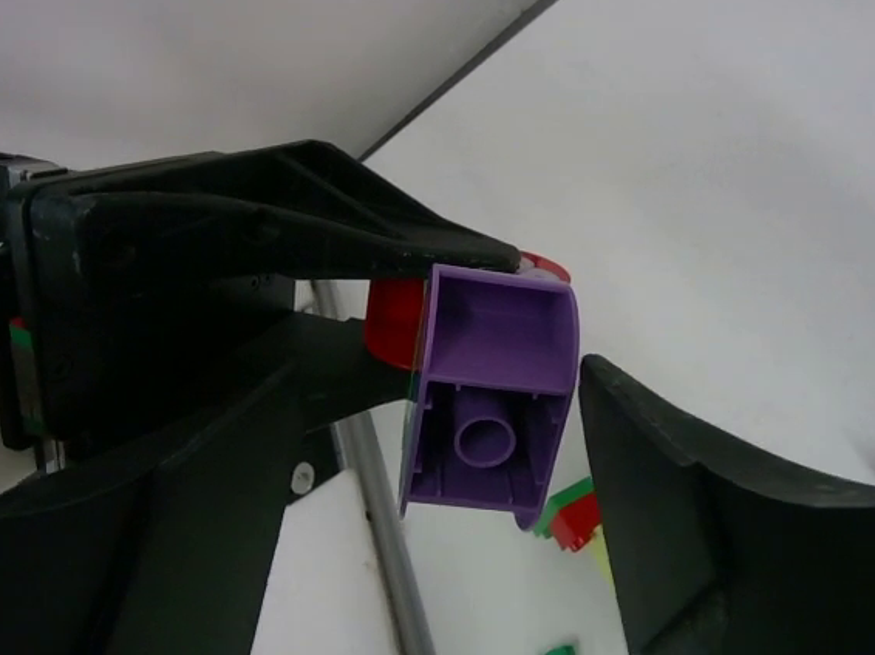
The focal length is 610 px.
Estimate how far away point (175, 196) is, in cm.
13.5
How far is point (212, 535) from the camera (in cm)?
9.2
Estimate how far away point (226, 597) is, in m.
0.097
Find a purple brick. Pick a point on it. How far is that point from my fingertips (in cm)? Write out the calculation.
Where the fingertips would meet: pixel (442, 370), depth ~ 14.9 cm
Purple brick: pixel (489, 356), depth ~ 13.4 cm
Forward = object depth - fingertip depth = 13.4 - 14.9 = -1.5 cm
Right of the fingertips ~ 1.1 cm
Down from the fingertips ~ -0.5 cm
Total distance = sqrt(forward**2 + right**2 + down**2) = sqrt((-1.5)**2 + 1.1**2 + (-0.5)**2) = 1.9 cm
